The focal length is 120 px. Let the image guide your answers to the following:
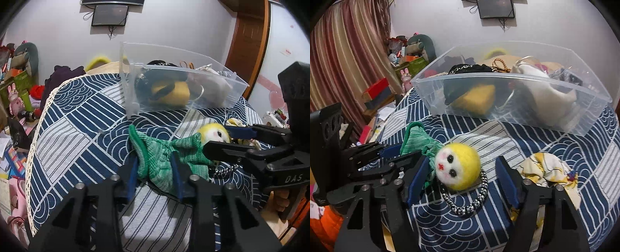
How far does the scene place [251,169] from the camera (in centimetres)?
6.5

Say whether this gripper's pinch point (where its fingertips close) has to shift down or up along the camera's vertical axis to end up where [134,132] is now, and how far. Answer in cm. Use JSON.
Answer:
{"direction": "up", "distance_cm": 2.9}

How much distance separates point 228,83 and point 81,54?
155.1 cm

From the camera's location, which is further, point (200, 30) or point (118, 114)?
point (200, 30)

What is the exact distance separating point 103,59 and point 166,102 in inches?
57.56

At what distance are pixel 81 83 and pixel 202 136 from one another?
0.230 metres

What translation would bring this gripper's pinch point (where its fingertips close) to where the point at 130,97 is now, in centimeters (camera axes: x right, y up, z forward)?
(-3.0, 6.8, 0.9)

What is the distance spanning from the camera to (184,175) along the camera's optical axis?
8.2cm

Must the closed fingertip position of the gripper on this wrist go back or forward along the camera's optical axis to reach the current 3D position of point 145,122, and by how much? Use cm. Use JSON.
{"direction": "forward", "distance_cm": 2.9}

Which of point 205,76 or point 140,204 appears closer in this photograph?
point 140,204

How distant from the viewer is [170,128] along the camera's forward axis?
0.163 metres

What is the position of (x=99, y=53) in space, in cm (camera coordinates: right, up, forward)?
(-68.3, 87.1, 114.0)

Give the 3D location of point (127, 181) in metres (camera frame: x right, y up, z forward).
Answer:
(-0.019, -0.039, 0.075)

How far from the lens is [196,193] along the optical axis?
6.3 cm

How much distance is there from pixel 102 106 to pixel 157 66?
0.102 metres

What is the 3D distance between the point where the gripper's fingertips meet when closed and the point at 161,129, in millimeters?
40

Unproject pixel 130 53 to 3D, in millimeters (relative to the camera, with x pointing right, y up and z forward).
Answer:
(-54, 159, 226)

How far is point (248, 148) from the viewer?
0.255 feet

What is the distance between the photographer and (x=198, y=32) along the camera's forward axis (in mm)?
1328

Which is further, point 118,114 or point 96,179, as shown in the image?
point 118,114

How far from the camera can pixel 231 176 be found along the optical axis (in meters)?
0.126

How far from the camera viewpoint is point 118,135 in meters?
0.137

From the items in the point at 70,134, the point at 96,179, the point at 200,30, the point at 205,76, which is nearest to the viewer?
the point at 96,179

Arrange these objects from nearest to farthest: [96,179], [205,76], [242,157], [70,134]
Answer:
[242,157] → [96,179] → [70,134] → [205,76]

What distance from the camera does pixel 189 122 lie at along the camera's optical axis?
0.178 meters

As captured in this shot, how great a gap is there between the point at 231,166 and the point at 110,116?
7.13 inches

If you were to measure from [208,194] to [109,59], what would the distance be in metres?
1.587
